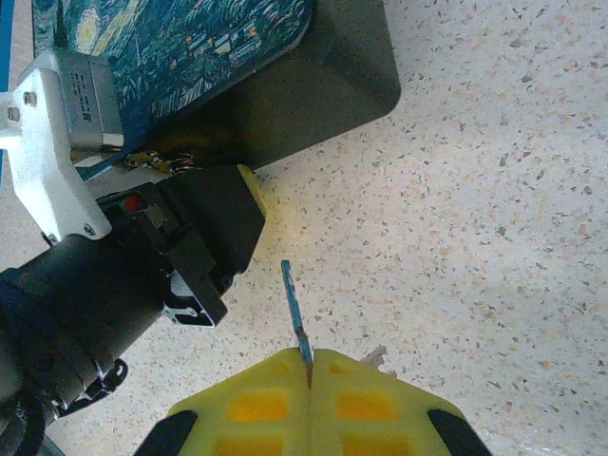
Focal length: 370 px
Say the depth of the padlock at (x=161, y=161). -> 196 mm
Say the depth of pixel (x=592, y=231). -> 146 mm
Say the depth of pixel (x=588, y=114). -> 149 mm
